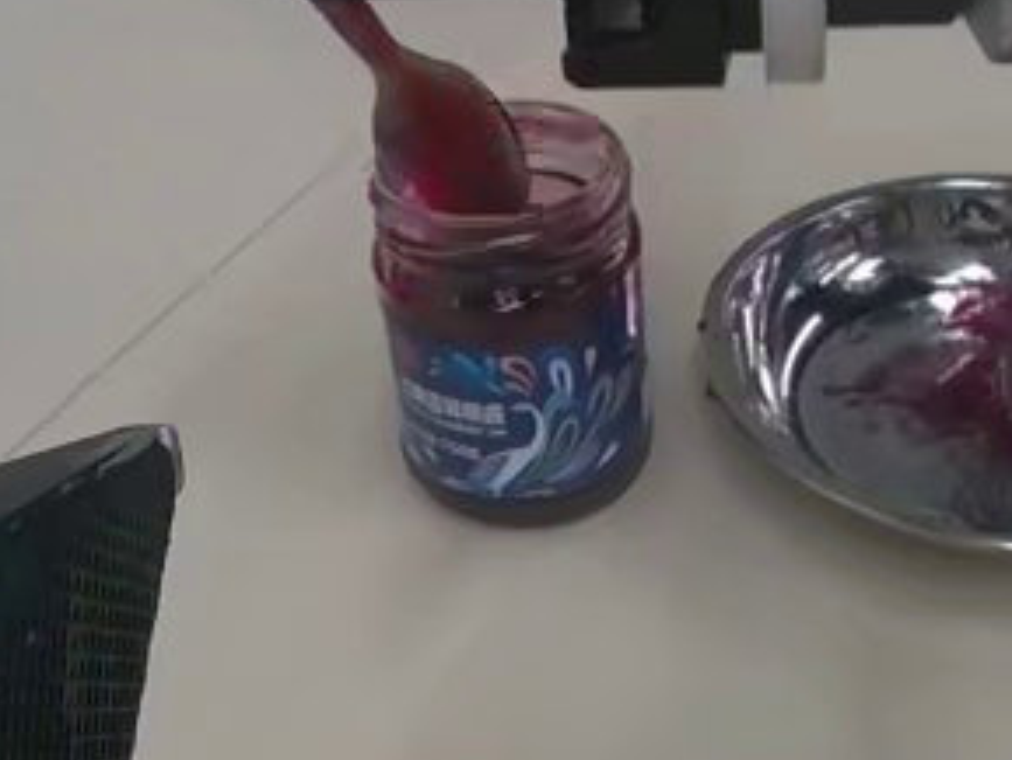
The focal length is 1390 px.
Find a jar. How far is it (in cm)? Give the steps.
Pixel: (516, 313)
Edges: (386, 322), (637, 307)
Size in the image = sqrt((637 - 386)**2 + (322 - 307)**2) = 251 px
Physical size ~ 5.2 cm
Distance from the camera = focal length * physical size / size in the image = 1390 * 5.2 / 251 = 28.8 cm
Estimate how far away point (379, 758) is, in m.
0.261
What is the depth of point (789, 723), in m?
0.261
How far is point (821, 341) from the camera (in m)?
0.344
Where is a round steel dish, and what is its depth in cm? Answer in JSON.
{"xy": [943, 348], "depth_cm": 34.0}
